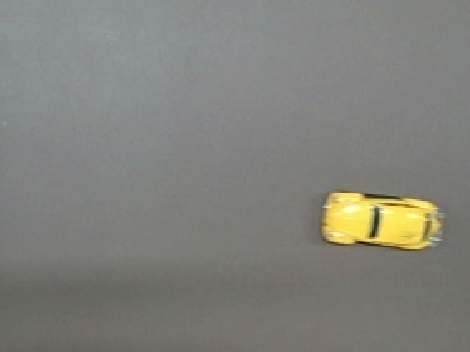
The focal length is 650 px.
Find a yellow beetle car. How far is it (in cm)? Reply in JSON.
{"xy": [381, 220], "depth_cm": 55.4}
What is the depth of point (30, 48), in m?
0.541
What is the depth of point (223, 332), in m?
0.601
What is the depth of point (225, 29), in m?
0.551
